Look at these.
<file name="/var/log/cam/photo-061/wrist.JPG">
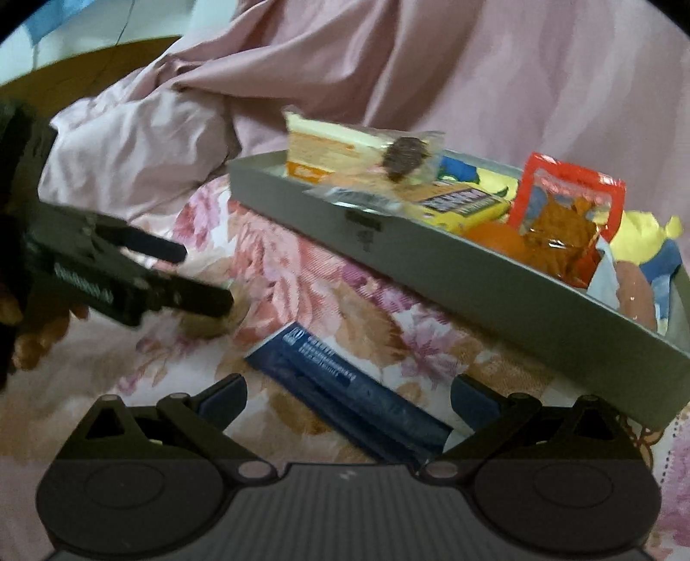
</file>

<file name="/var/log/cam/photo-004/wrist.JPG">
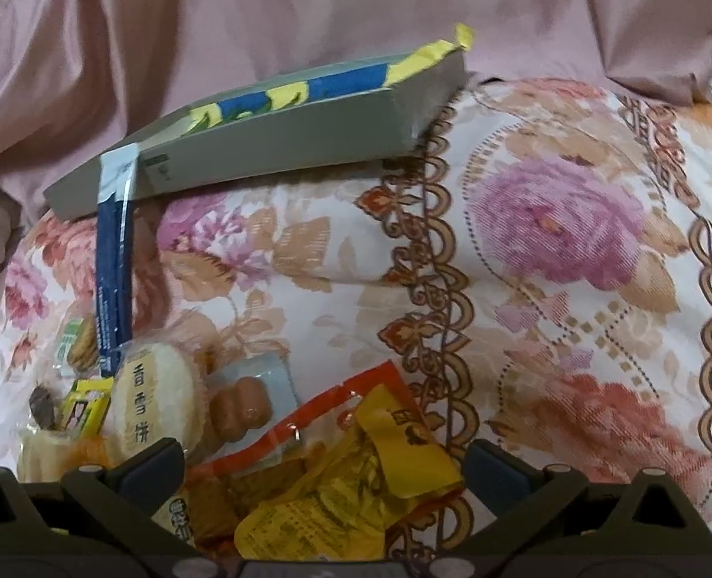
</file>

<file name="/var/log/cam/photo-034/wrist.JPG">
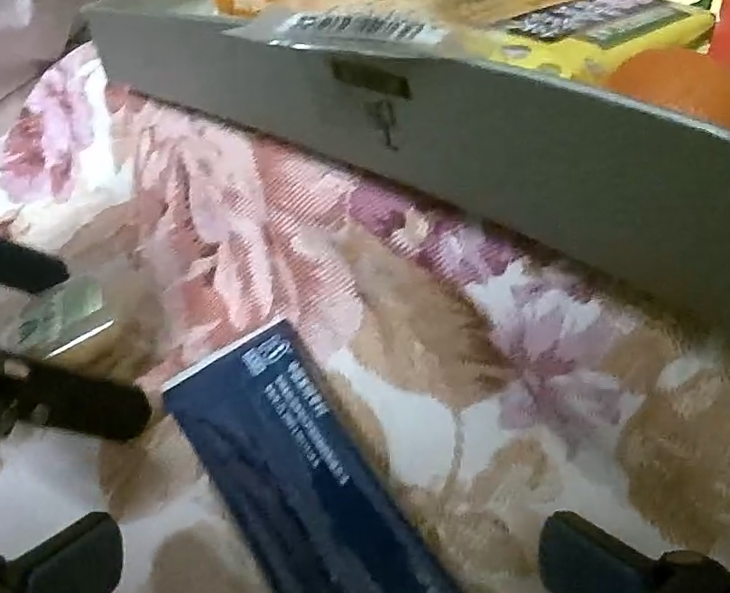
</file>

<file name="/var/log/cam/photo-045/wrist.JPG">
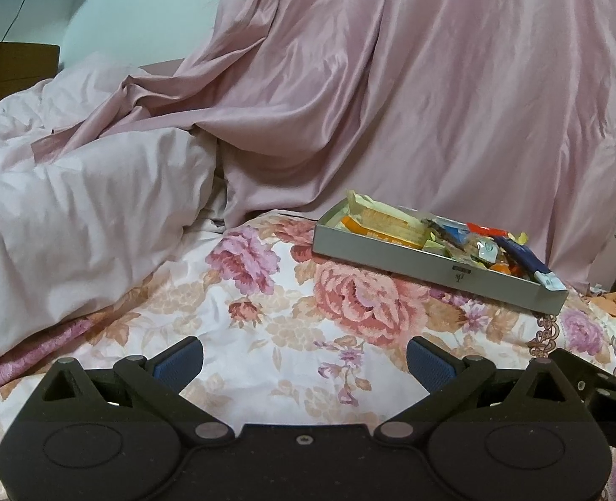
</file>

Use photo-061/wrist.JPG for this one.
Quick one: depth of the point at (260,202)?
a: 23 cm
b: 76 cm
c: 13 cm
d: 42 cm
a: 23 cm
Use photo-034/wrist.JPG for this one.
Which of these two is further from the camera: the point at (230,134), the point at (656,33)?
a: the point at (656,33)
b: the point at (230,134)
b: the point at (230,134)
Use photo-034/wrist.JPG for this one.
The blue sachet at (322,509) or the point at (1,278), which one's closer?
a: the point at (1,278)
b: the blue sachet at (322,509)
b: the blue sachet at (322,509)
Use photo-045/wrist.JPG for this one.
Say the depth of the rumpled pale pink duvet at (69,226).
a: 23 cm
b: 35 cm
a: 23 cm
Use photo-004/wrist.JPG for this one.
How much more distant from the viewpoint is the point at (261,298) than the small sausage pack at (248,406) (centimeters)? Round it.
6 cm
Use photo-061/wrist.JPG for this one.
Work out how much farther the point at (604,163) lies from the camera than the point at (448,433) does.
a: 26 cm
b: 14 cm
b: 14 cm
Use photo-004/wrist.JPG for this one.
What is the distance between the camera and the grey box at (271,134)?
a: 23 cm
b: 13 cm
a: 23 cm
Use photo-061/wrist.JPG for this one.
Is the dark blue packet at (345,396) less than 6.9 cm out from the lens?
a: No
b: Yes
a: No
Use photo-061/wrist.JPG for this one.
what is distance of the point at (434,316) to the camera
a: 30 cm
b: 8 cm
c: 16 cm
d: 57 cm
c: 16 cm
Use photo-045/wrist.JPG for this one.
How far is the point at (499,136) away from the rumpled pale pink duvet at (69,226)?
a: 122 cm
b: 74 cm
b: 74 cm
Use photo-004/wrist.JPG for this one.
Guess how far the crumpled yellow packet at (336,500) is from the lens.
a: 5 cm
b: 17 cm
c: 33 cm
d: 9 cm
b: 17 cm
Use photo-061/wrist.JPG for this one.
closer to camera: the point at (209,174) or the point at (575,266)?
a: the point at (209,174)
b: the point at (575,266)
b: the point at (575,266)
